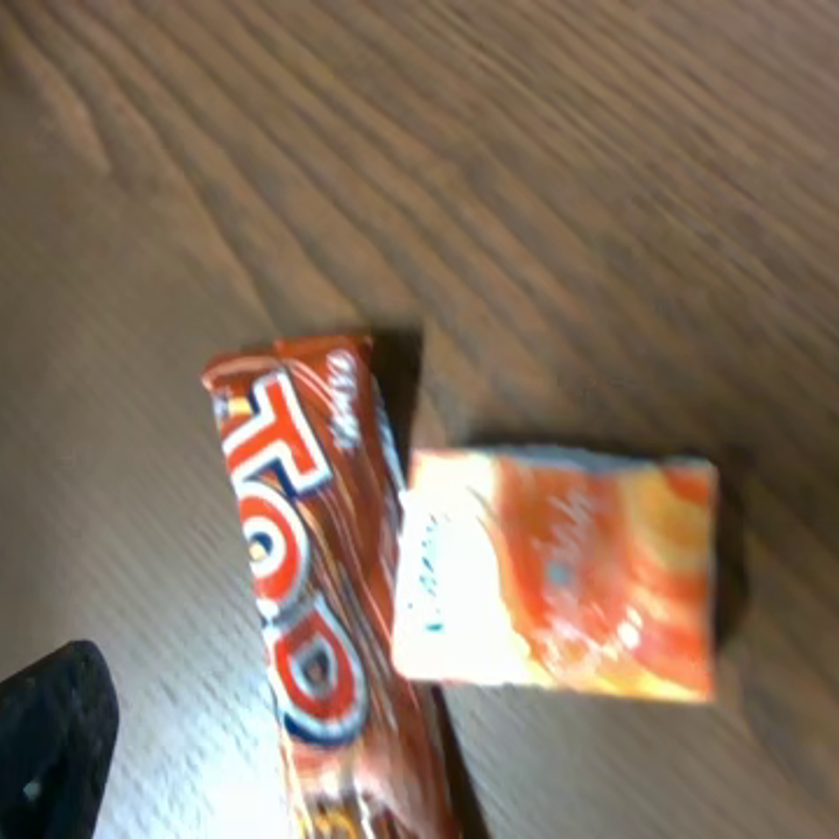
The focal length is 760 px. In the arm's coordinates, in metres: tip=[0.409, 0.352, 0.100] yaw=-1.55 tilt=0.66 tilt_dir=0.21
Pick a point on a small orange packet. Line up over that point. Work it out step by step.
Small orange packet: at (551, 572)
Going straight down, the gripper lands at: (523, 648)
Gap right in the image ≈ 0.006 m
Gap up in the image ≈ 0.017 m
Image right, in the arm's axes = (cos(yaw), sin(yaw)) = (cos(-1.55), sin(-1.55)) = (0.021, -1.000)
Image up, in the arm's axes = (-sin(yaw), cos(yaw)) = (1.000, 0.021)
Move = gap right * image right + gap up * image up = 0.006 * (0.021, -1.000) + 0.017 * (1.000, 0.021) = (0.017, -0.006) m
Goal = tip + move = (0.409, 0.352) + (0.017, -0.006) = (0.426, 0.346) m
Distance to move = sqrt(0.017^2 + (-0.006)^2) = 0.018 m
Lined up to begin with (within 0.02 m)? 0.018 < 0.02, so yes
